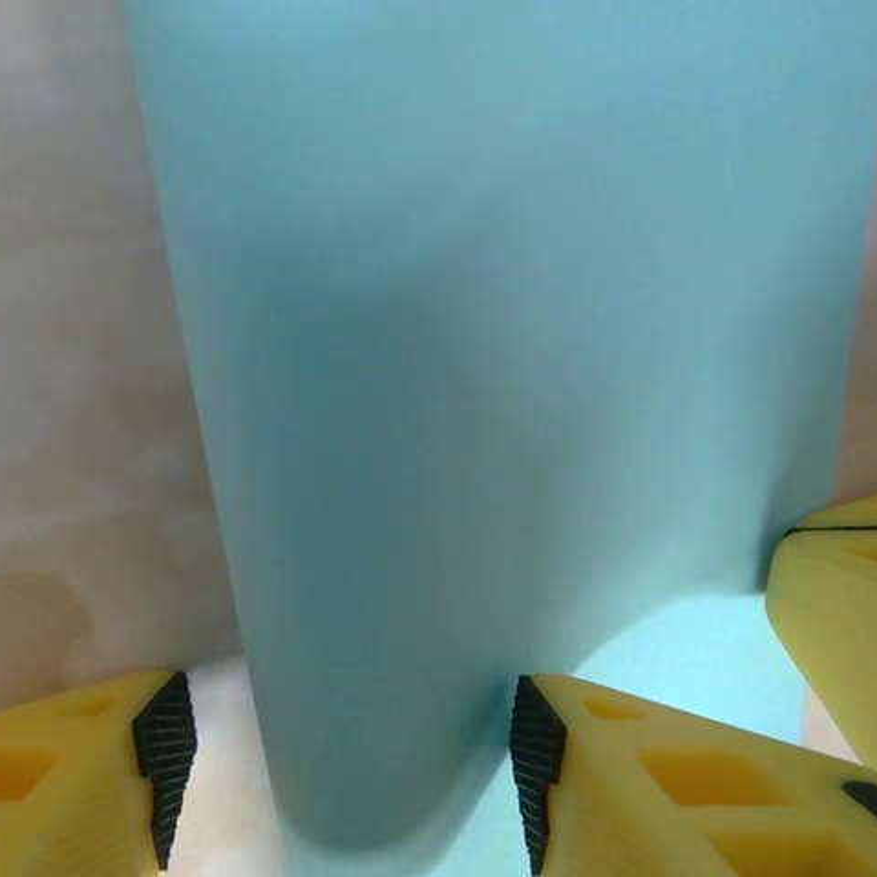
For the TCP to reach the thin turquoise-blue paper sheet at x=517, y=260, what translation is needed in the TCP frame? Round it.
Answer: Right by 1 in, up by 2 in, forward by 1 in.
